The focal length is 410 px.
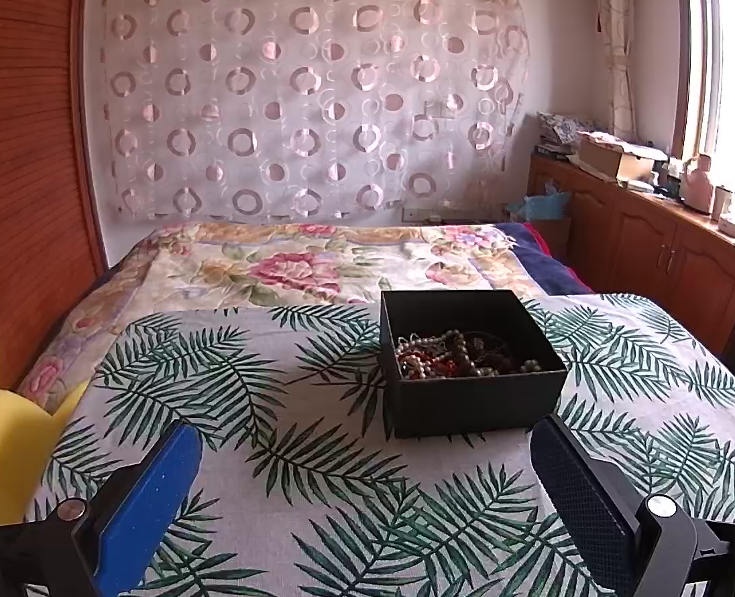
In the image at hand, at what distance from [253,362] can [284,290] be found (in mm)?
713

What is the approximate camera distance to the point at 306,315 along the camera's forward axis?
43.7 centimetres

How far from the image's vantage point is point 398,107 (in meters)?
1.938

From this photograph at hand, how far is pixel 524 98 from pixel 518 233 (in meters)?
1.030

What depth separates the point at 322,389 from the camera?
334 mm

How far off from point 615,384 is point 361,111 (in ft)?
6.271

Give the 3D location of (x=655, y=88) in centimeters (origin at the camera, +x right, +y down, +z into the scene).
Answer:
(145.7, -107.1, 150.5)

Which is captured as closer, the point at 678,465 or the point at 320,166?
the point at 678,465

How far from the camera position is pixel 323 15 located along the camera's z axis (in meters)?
1.659

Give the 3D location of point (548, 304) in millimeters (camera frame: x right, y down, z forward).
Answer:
(219, 7, 466)

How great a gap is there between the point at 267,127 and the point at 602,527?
2.109 m

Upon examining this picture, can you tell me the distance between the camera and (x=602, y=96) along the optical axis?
1809 millimetres

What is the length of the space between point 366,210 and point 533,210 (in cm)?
87.4

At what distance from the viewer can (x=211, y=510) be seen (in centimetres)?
22.4

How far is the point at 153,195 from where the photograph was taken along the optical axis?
6.367 ft

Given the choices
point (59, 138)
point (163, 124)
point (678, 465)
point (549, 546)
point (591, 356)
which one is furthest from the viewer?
point (163, 124)

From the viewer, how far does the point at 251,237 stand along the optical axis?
4.539 ft

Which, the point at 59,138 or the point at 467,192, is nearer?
the point at 59,138

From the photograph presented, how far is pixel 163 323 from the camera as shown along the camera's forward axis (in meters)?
0.416

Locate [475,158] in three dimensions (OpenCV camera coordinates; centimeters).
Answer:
(58.1, -75.6, 208.8)

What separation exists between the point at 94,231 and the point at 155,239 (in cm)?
22.3

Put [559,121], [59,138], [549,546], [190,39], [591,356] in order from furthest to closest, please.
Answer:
[559,121] → [190,39] → [59,138] → [591,356] → [549,546]

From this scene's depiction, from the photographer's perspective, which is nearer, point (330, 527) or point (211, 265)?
point (330, 527)
